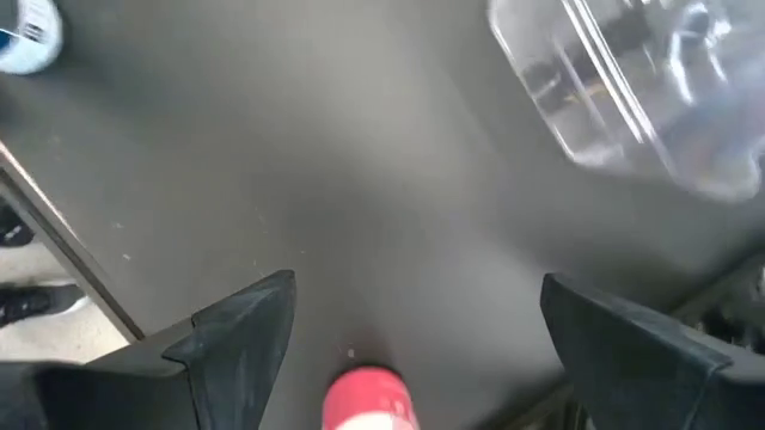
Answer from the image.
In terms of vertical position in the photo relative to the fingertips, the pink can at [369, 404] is further down.
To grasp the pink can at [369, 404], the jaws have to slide left.
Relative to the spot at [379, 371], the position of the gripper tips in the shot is higher.
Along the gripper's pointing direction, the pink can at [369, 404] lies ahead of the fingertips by 0.101 m.
